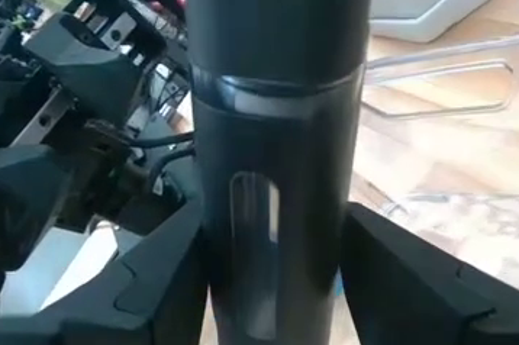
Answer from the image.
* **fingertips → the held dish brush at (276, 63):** 2.2 in
